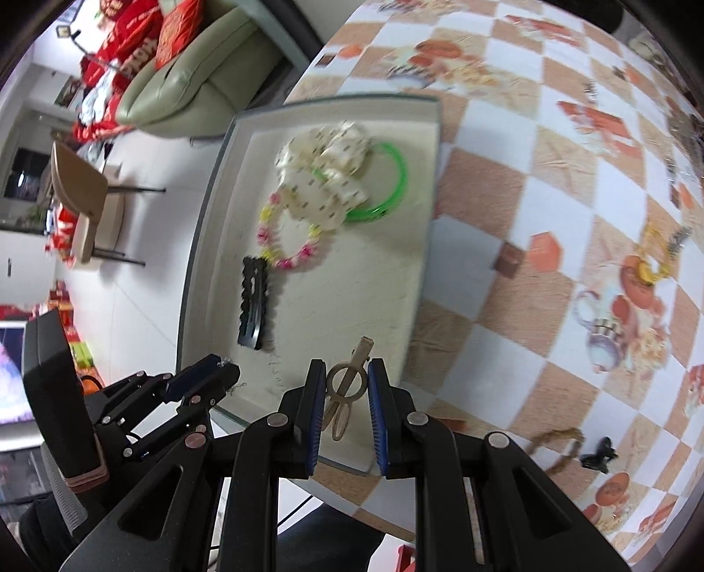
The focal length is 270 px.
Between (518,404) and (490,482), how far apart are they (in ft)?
0.495

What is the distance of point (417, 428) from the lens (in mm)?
71

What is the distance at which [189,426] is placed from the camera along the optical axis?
136mm

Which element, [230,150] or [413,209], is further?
[230,150]

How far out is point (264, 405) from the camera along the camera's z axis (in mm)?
235

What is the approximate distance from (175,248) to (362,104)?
1.289 meters

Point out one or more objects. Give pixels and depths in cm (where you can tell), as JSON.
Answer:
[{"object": "chair", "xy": [84, 211]}, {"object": "tan ring-shaped hair clip", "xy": [348, 385]}, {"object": "small black clip", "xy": [599, 456]}, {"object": "checkered tablecloth", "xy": [550, 220], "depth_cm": 15.8}]

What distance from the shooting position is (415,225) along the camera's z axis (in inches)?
7.68

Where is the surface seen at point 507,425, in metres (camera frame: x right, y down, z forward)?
(0.125, 0.096, 0.166)

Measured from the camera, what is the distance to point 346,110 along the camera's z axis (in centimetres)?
20.3

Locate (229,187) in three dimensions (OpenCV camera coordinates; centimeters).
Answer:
(-12.4, -12.1, 25.5)

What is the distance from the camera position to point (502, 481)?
0.151 ft

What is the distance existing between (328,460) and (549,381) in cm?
17.9

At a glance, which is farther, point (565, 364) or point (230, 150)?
point (230, 150)

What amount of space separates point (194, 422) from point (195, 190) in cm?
132.0

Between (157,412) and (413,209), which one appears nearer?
(413,209)

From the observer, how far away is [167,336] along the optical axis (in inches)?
45.62

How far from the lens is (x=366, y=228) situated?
20.7 cm
